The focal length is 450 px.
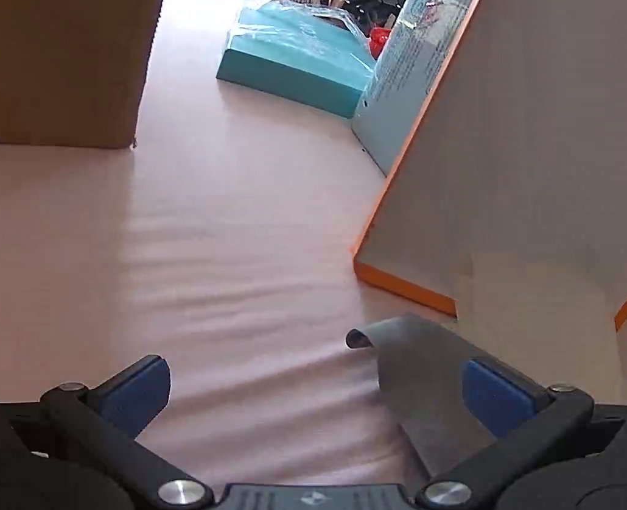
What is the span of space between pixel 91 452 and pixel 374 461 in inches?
5.89

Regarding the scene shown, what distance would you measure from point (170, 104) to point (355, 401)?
284mm

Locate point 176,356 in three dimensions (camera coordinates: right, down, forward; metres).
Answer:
(-0.061, 0.045, 0.193)

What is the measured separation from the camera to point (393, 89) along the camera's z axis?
0.390 m

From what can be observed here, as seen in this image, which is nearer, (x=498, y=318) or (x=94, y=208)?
(x=94, y=208)

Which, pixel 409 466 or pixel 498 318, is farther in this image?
pixel 498 318

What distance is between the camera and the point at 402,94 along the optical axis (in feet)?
1.241

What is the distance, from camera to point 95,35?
218 millimetres

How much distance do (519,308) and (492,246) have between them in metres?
0.045

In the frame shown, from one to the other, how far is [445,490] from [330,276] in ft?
0.702

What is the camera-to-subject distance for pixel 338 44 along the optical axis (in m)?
0.567

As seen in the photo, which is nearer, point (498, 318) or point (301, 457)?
point (301, 457)

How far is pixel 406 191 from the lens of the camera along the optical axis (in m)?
0.267

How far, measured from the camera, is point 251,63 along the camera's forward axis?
17.04 inches

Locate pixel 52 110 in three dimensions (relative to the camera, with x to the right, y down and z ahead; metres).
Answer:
(-0.163, -0.090, 0.242)

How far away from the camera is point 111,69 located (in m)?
0.239

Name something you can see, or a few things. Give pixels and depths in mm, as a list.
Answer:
- thin grey sheet (420, 384): 205 mm
- white paper (532, 305): 277 mm
- orange-edged box lid (557, 110): 241 mm
- teal box (295, 64): 448 mm

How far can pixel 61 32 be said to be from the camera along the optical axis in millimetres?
207
